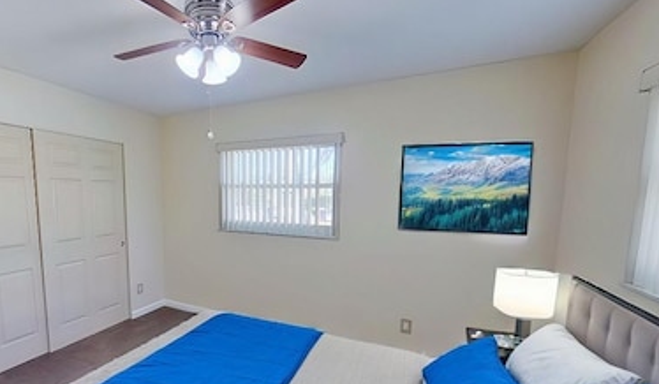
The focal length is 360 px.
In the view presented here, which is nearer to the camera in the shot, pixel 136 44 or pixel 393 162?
pixel 136 44

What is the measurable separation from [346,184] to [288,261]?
3.09 feet

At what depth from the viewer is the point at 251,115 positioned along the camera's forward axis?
356 cm

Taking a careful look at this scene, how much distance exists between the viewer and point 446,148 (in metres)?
3.10

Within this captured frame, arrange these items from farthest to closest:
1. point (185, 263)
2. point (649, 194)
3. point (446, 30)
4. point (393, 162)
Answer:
point (185, 263) > point (393, 162) > point (446, 30) > point (649, 194)

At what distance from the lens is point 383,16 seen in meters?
2.14

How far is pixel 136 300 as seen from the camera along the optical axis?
3.48 m

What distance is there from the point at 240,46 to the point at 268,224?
207 centimetres

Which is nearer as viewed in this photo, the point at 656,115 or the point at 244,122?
the point at 656,115

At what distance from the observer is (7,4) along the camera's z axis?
1.49 m

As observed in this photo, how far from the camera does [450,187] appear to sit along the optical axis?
10.2 ft

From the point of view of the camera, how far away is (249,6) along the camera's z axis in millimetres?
1426

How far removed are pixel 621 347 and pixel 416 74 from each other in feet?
7.11

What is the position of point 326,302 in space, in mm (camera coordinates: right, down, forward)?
(-92, 1059, 3398)

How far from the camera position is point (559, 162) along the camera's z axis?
2.97m

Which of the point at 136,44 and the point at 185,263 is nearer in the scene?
the point at 136,44

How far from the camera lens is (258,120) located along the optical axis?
3.54 metres

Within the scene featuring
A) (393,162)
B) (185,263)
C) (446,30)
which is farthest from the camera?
(185,263)

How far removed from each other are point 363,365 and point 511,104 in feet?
7.04

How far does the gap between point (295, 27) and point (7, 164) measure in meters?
2.35

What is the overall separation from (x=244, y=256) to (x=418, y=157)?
6.19 ft

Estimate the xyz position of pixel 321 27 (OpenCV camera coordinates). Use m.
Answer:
(-0.11, -0.92, 2.17)

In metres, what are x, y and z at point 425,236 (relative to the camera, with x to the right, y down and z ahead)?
(0.68, 0.39, 3.17)
